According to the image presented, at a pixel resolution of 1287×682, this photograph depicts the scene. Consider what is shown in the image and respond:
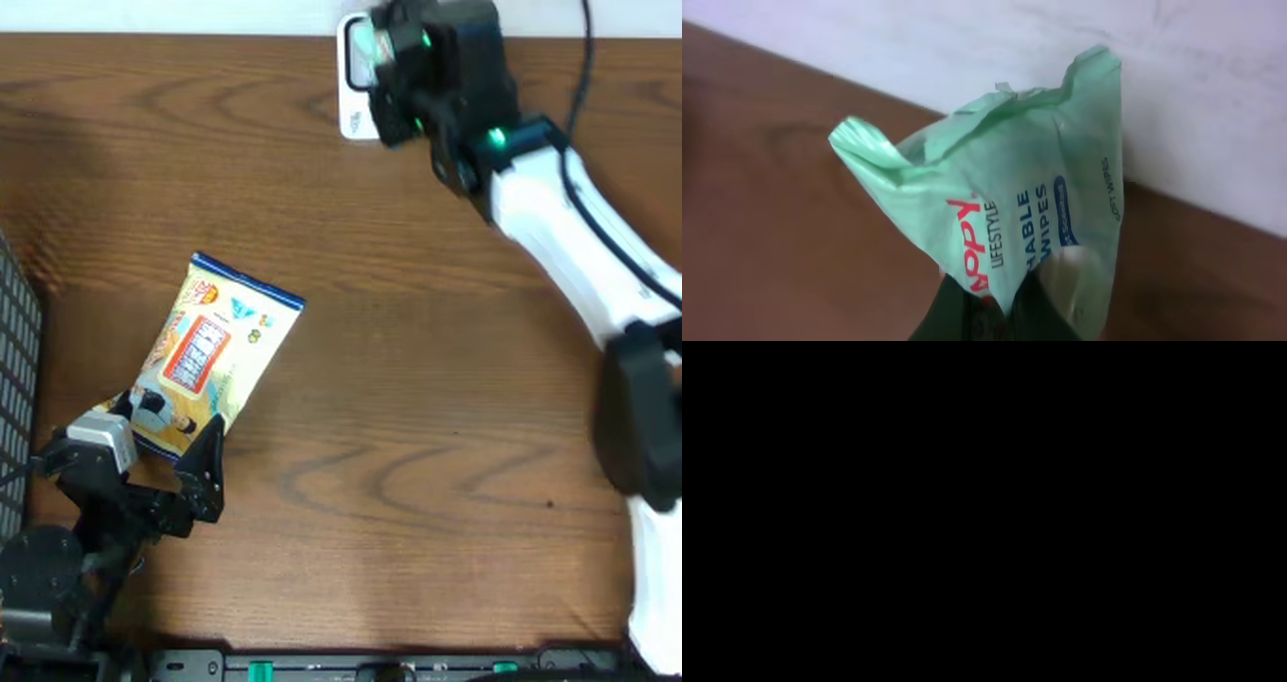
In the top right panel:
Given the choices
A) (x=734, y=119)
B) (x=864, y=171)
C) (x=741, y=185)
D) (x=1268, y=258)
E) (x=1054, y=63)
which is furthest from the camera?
(x=734, y=119)

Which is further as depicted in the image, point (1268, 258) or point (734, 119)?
point (734, 119)

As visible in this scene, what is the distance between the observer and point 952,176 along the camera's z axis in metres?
0.065

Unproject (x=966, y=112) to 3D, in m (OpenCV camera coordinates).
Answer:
(-0.004, -0.014, 0.078)

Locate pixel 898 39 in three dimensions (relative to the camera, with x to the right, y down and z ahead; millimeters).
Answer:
(-76, -120, 282)

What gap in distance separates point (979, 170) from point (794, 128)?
337 mm

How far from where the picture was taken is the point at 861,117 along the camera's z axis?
0.340m

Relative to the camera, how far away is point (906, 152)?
7.3 centimetres

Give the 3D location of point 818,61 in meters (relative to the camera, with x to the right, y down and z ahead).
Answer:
(-0.199, -0.130, 0.371)

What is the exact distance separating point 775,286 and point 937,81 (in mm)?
229

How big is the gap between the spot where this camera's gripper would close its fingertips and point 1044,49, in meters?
0.184

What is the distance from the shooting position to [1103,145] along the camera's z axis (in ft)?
0.280

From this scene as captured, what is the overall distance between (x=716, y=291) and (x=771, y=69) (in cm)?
26.3

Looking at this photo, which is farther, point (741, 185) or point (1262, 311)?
point (741, 185)

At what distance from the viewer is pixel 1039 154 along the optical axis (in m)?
0.074

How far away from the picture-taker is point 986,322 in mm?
72

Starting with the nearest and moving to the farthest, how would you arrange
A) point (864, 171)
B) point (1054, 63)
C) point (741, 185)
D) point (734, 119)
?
point (864, 171) → point (1054, 63) → point (741, 185) → point (734, 119)

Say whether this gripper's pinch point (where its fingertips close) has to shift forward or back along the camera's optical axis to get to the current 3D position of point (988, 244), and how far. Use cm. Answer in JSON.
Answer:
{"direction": "back", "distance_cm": 3.0}

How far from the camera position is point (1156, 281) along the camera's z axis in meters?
0.256

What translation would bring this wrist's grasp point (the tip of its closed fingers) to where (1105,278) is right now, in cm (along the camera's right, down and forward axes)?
(3.9, -0.1, 0.1)

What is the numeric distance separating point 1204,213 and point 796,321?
14.38 inches

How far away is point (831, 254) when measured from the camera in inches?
10.38

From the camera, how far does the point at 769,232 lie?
0.272 metres

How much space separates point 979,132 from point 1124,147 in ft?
0.764

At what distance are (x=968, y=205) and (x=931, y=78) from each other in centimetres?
26.4

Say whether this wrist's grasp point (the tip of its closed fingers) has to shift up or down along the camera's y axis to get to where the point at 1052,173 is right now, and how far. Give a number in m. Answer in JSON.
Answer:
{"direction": "up", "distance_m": 0.034}
